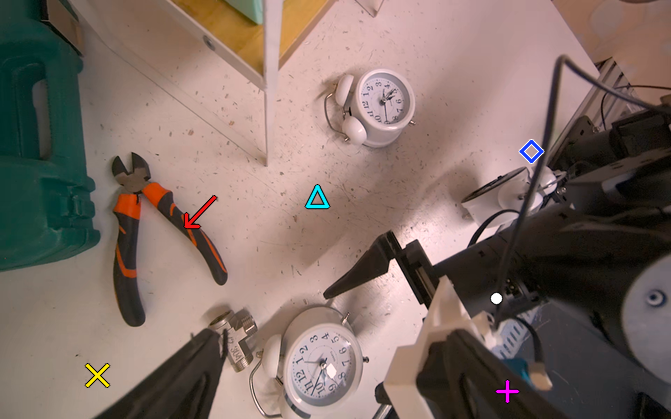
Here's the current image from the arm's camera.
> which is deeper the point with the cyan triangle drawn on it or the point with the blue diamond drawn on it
the point with the blue diamond drawn on it
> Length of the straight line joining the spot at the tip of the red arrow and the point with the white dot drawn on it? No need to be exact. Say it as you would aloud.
twenty-seven centimetres
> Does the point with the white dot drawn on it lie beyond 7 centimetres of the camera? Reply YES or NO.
YES
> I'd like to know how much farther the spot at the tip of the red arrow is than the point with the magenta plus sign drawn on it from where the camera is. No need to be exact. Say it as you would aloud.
seventeen centimetres
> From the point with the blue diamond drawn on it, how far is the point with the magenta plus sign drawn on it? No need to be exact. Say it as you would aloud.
forty-nine centimetres
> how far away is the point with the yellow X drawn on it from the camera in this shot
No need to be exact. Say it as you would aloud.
twenty-two centimetres
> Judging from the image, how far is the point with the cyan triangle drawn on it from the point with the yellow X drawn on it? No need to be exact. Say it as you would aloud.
twenty-seven centimetres
